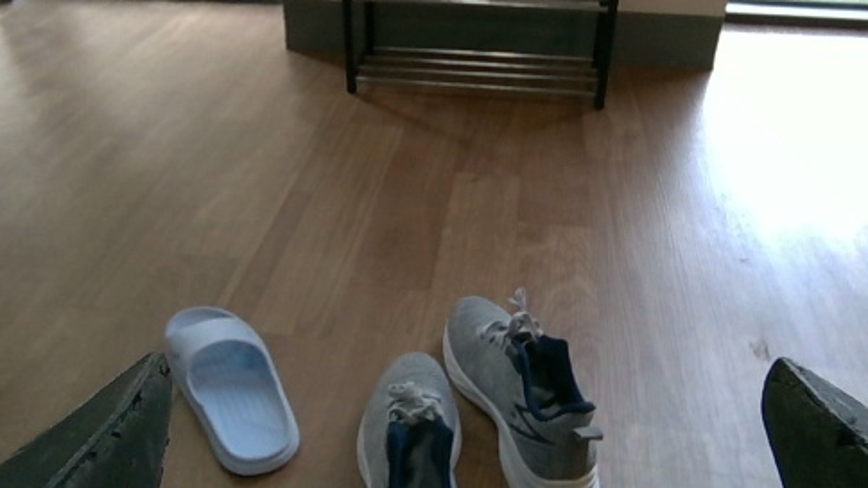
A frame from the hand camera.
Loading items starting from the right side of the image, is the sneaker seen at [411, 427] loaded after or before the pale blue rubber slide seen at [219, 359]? before
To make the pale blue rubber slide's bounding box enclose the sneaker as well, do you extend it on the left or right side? right
